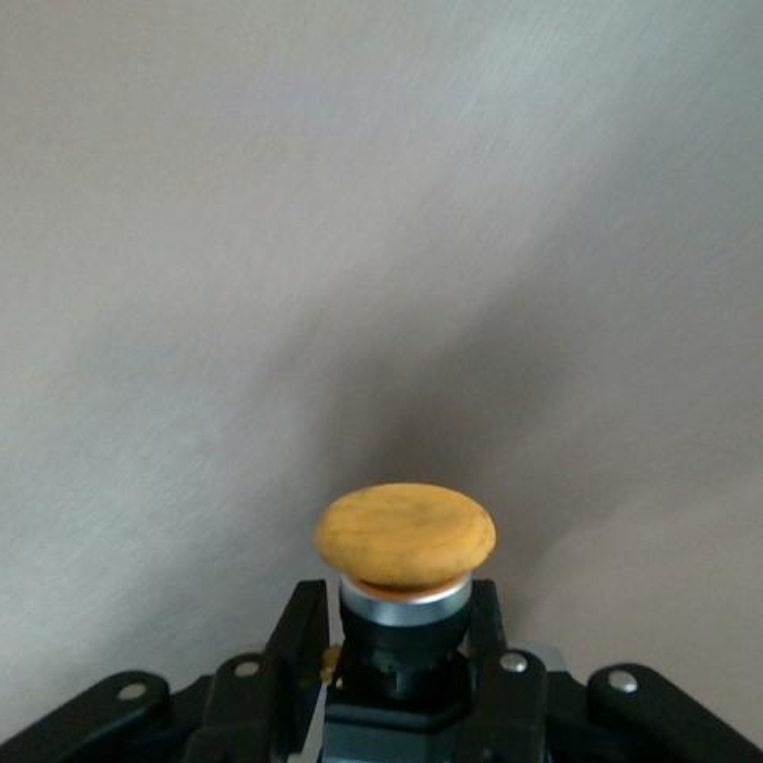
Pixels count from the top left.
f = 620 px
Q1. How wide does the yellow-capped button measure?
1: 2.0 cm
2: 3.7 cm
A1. 2

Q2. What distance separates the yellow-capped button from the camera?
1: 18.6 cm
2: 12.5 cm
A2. 2

